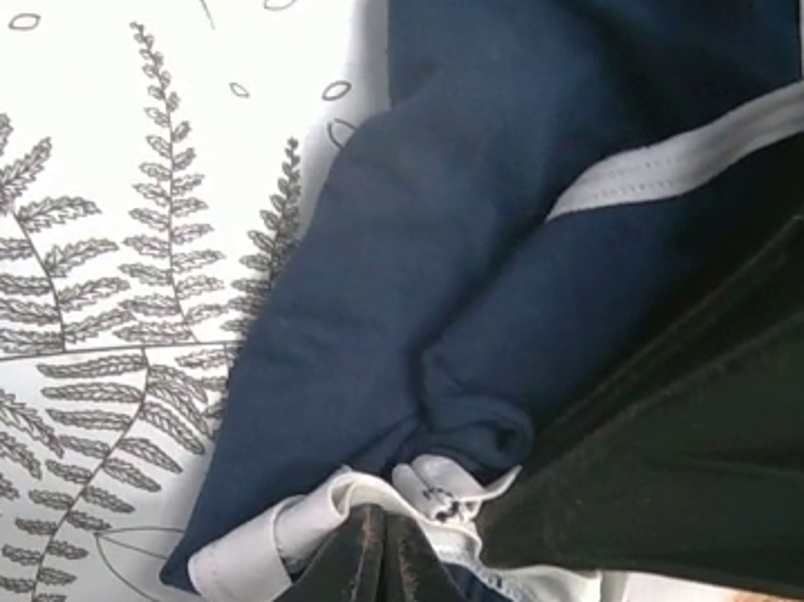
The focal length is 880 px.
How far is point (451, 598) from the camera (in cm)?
10.3
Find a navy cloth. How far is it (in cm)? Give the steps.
Position in the image: (578, 23)
Opposite edges: (337, 164), (663, 297)
Size in pixels = sqrt((663 - 337)^2 + (297 - 164)^2) = 352 px
Real size ≈ 5.9 cm
Depth = focal length * real size / size in pixels = 880 * 5.9 / 352 = 14.8 cm
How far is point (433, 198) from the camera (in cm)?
14.5
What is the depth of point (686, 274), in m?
0.149
